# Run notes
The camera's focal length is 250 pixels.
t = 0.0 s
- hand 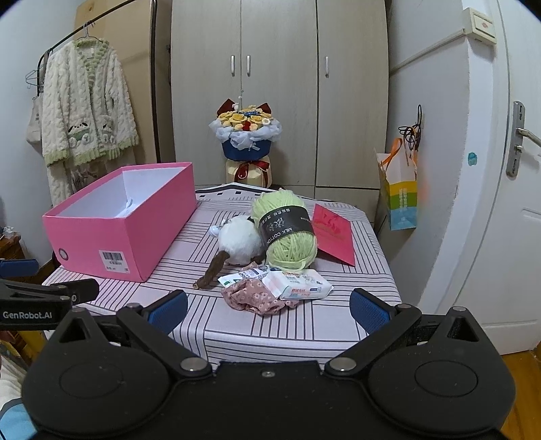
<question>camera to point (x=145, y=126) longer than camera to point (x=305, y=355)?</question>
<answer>yes</answer>
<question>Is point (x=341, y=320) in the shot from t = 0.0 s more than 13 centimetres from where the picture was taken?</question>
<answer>yes</answer>
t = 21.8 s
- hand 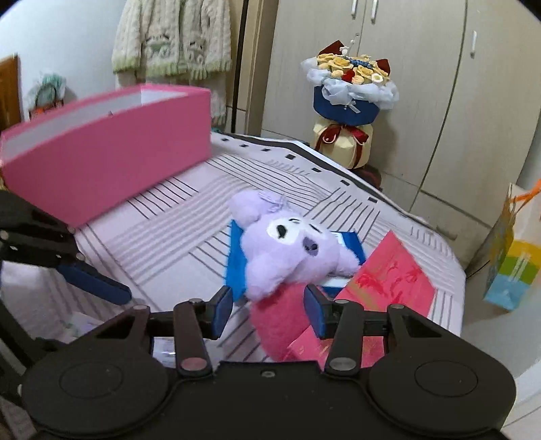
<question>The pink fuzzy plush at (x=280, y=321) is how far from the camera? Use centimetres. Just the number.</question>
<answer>15.1</answer>
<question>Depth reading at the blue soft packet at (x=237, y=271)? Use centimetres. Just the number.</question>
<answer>19.9</answer>
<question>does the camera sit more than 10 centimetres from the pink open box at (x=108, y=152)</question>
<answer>yes</answer>
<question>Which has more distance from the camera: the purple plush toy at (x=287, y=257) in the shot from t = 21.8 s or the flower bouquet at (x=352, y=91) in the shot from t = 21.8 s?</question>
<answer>flower bouquet</answer>
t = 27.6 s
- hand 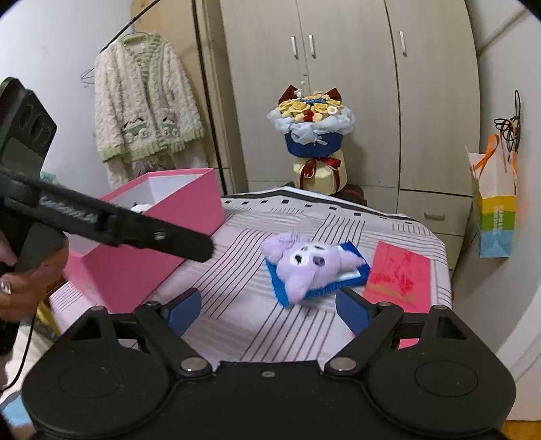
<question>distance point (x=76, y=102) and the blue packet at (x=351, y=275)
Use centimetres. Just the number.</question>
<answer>177.6</answer>
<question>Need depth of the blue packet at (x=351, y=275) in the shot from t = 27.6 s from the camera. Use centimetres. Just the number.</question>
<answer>29.5</answer>
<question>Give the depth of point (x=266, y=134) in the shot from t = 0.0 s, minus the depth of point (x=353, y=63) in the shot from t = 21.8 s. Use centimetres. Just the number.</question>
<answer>34.7</answer>
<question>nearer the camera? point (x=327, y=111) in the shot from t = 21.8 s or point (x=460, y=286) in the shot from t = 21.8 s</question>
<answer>point (x=460, y=286) in the shot from t = 21.8 s</answer>
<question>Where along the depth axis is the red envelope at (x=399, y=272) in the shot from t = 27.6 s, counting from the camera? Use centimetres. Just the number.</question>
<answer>30.0</answer>
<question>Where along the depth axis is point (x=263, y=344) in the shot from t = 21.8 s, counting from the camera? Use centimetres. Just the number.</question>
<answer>15.9</answer>
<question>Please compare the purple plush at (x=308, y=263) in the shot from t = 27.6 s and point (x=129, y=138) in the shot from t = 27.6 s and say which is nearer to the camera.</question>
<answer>purple plush at (x=308, y=263) in the shot from t = 27.6 s</answer>
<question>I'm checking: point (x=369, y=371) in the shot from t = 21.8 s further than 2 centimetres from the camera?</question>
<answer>yes</answer>
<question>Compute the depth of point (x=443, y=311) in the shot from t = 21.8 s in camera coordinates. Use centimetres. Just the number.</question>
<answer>21.1</answer>
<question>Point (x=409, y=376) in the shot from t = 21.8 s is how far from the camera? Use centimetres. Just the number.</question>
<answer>4.5</answer>
